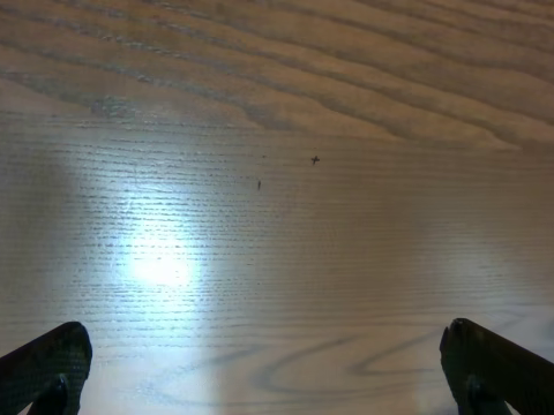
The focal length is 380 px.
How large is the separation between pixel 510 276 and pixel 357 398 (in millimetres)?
193

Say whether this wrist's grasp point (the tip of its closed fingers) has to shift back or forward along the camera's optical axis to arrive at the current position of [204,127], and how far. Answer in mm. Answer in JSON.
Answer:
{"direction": "forward", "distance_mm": 110}

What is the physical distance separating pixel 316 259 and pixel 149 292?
11.9 centimetres

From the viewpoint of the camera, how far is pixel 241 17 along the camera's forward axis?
184 millimetres

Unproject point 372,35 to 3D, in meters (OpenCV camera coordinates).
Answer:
(0.052, -0.095, 0.207)

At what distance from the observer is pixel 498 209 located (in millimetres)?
305

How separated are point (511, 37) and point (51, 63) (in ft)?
0.852

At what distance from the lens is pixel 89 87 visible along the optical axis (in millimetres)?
180

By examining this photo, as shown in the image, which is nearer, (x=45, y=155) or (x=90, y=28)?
(x=90, y=28)

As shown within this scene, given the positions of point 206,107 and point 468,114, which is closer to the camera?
point 206,107

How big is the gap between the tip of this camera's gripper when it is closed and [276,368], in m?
0.254

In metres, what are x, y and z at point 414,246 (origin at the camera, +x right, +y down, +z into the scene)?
(0.108, 0.031, 0.298)

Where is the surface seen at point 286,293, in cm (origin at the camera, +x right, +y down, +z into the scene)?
(0.7, 6.5, 28.5)

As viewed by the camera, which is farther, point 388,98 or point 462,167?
point 462,167

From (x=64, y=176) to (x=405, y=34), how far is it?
204 mm

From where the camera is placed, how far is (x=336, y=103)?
0.220m

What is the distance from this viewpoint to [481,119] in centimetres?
25.6

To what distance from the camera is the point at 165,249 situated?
23.7 centimetres

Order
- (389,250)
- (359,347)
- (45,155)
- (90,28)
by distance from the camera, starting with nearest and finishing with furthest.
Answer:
(90,28)
(45,155)
(389,250)
(359,347)

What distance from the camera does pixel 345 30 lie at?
20.1cm

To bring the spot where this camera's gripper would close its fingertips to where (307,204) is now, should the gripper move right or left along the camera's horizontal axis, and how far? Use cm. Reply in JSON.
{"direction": "right", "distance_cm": 2.3}

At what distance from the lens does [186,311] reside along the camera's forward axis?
0.267 m

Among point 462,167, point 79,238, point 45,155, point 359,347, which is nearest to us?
point 45,155

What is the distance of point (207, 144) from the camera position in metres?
0.211

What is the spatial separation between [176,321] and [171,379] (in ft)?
0.212

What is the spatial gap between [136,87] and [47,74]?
4.0 centimetres

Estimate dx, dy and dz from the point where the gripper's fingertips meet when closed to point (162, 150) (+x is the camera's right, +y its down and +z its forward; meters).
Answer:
(-0.060, -0.065, 0.110)
